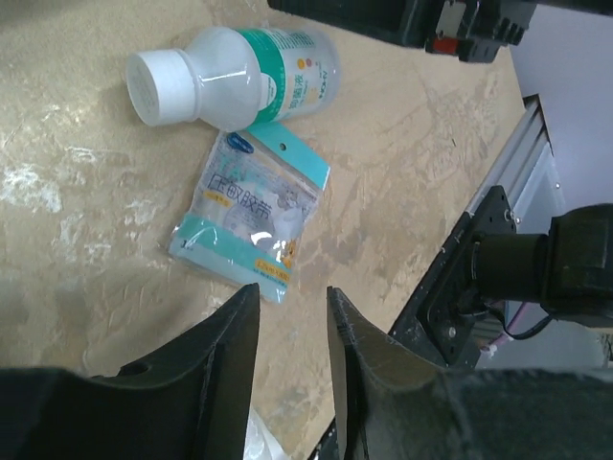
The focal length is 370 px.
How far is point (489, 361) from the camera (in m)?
0.40
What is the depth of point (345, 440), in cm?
7.2
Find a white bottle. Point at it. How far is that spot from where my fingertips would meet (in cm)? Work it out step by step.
Where the fingertips would meet: pixel (291, 294), depth ≈ 14.8 cm
White bottle: pixel (235, 79), depth ≈ 15.7 cm
Forward = object depth - fingertip depth = 15.7 - 14.8 = 0.9 cm
Right of the fingertips ≈ -2.5 cm
Down from the fingertips ≈ -9.0 cm
Distance = √(forward² + right² + down²) = √(0.9² + (-2.5)² + (-9.0)²) = 9.4 cm
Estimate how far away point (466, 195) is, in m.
0.39
